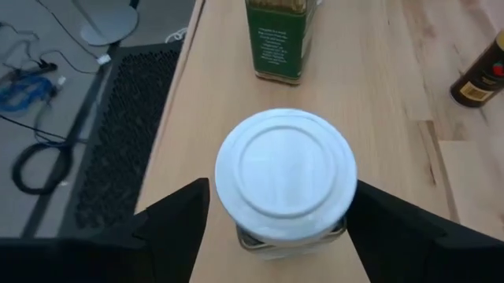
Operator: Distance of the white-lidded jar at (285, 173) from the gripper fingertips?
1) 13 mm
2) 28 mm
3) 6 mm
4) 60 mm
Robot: 2
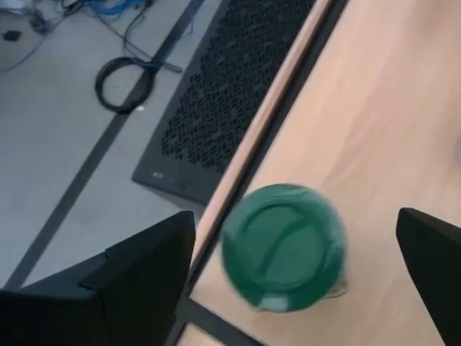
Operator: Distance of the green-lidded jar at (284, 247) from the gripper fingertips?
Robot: 10 mm
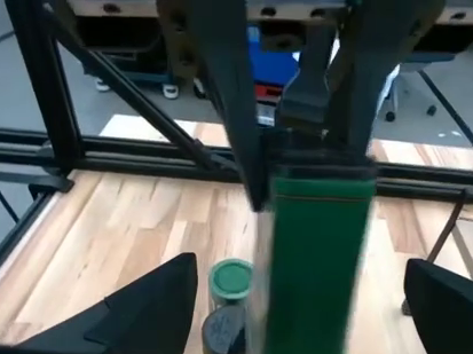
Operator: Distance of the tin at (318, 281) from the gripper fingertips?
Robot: 5 mm
